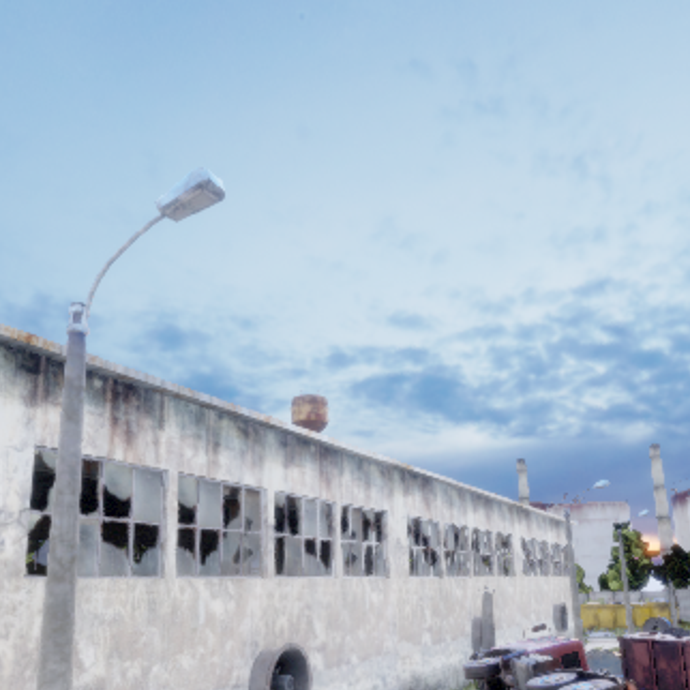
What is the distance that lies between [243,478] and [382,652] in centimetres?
1012

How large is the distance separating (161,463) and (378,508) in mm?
11748

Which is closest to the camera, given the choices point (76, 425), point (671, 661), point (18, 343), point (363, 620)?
point (76, 425)

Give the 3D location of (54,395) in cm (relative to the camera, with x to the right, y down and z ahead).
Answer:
(-602, 120, 1462)

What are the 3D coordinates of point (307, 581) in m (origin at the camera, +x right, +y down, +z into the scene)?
(-1.16, 7.71, 21.13)

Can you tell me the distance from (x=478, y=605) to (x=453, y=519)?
5.26m

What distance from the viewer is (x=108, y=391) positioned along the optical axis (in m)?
15.9

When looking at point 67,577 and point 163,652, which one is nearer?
point 67,577

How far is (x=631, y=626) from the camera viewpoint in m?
50.1

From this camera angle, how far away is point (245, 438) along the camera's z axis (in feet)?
65.4

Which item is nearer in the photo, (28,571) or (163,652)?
(163,652)

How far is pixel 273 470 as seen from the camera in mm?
20797

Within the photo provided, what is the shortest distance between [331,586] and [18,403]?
12473 mm

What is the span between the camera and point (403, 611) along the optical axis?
1046 inches

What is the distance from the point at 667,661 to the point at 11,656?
17540 mm

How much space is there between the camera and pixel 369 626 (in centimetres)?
2396

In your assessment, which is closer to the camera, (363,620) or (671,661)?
(671,661)

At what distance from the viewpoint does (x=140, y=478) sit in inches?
786

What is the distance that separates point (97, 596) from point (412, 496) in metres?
17.3

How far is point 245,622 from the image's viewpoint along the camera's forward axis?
715 inches

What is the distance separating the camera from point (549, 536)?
1976 inches

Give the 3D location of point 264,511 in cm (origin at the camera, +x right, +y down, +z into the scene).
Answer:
(-235, 512, 2012)

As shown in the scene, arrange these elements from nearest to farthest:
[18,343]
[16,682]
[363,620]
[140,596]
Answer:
[16,682]
[18,343]
[140,596]
[363,620]
